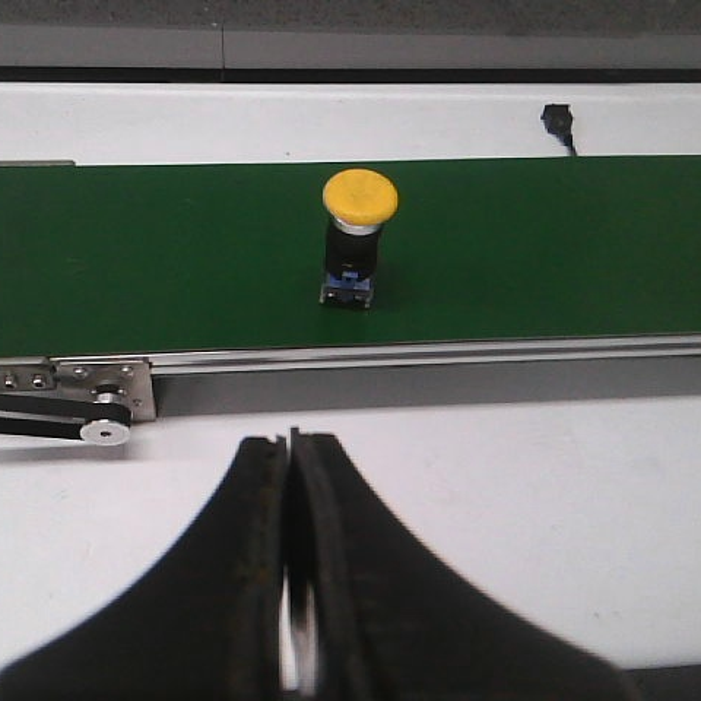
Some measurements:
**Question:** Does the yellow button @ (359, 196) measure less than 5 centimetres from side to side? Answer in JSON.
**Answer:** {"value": true}

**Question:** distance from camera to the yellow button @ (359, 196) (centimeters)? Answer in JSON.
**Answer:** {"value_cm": 35.1}

